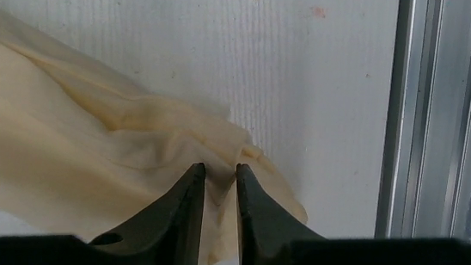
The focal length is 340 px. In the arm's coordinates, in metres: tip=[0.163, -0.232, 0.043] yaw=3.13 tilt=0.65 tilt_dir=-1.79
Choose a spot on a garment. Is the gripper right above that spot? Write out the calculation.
Garment: at (69, 149)
Where the gripper would land: (216, 151)
Offset right in the image ≈ -0.069 m
Offset up in the image ≈ 0.006 m
Image right, in the arm's axes = (cos(yaw), sin(yaw)) = (cos(3.13), sin(3.13)) = (-1.000, 0.012)
Image up, in the arm's axes = (-sin(yaw), cos(yaw)) = (-0.012, -1.000)
Move = offset right × image right + offset up × image up = -0.069 × (-1.000, 0.012) + 0.006 × (-0.012, -1.000) = (0.069, -0.007) m
New position = tip + move = (0.163, -0.232) + (0.069, -0.007) = (0.232, -0.239) m
Distance to move = √(0.069² + (-0.007)²) = 0.069 m
Lined up (within 0.02 m)? 0.069 ≥ 0.02, so no
